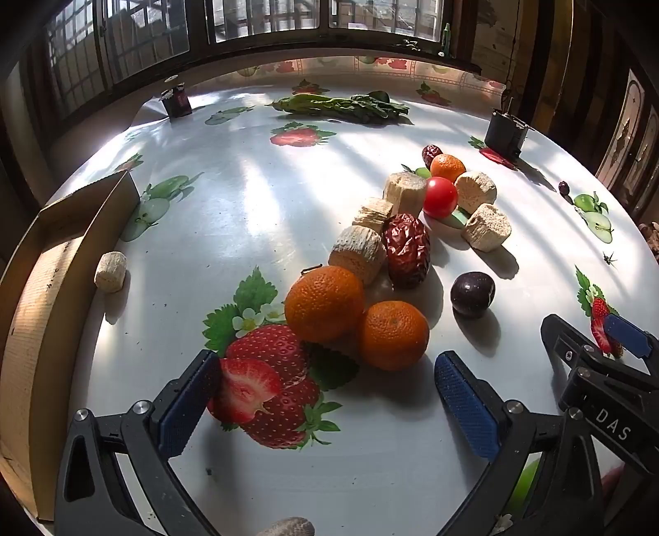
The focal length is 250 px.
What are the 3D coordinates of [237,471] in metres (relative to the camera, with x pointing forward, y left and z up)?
(0.081, 0.039, -0.084)

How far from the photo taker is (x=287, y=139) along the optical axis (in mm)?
254

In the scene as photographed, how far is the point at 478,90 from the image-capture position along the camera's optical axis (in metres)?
0.39

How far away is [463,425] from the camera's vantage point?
0.07m

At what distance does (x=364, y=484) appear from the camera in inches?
3.12

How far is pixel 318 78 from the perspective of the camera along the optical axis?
16.52 inches

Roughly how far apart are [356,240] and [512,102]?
1.163ft

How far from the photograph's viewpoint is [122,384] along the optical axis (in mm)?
98

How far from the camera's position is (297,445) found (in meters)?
0.09

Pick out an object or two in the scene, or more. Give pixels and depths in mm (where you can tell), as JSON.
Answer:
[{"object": "cardboard box", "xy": [45, 289]}, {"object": "table", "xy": [255, 198], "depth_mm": 185}, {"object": "dark plum", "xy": [472, 294], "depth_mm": 113}, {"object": "big wrinkled red date", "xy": [407, 250], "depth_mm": 123}, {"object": "red tomato", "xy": [440, 197], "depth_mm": 155}]

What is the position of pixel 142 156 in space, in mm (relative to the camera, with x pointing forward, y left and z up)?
(273, 281, 183)

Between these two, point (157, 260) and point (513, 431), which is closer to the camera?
point (513, 431)

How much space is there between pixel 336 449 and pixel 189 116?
55.8cm

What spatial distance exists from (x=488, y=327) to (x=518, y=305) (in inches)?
1.33

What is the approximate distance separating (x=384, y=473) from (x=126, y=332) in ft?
0.53

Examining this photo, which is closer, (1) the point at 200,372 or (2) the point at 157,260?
(1) the point at 200,372

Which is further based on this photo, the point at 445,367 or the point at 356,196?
the point at 356,196

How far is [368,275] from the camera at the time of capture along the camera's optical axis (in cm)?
12.6
